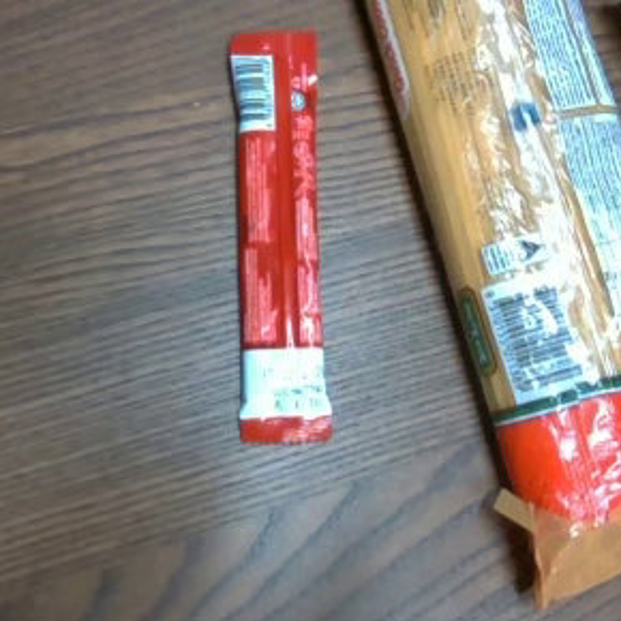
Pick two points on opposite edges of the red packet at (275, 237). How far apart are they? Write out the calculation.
Actual span ≈ 2.8 cm
Opposite edges: (240, 238), (317, 236)
Span in pixels = √((317 − 240)² + (238 − 236)²) = 77 px
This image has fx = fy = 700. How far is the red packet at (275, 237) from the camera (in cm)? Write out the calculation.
Depth = focal length × actual span / span in pixels = 700 × 2.8 / 77 = 25.5 cm
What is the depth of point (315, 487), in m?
0.255
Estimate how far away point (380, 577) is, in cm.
25.5
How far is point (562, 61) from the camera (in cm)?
25.3
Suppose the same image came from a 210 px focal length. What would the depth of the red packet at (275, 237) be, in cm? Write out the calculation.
Depth = focal length × actual span / span in pixels = 210 × 2.8 / 77 = 7.6 cm
